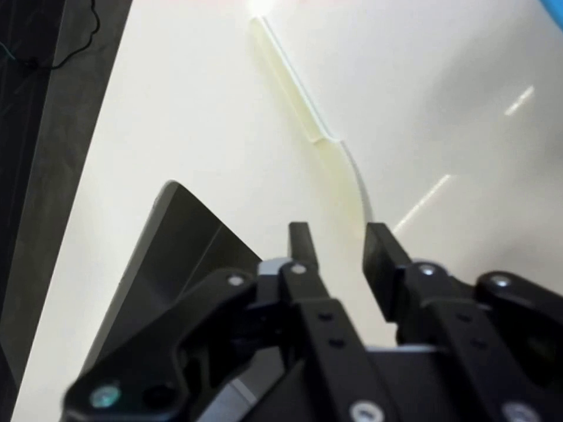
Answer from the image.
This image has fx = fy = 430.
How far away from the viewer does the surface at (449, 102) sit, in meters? Approximately 0.22 m
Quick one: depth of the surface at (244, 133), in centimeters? Approximately 28 cm
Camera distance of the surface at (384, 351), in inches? Approximately 4 in
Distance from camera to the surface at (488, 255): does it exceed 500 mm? Nope
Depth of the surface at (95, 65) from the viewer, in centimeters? Approximately 168 cm
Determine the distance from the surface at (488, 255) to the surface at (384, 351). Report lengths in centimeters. Approximately 16 cm
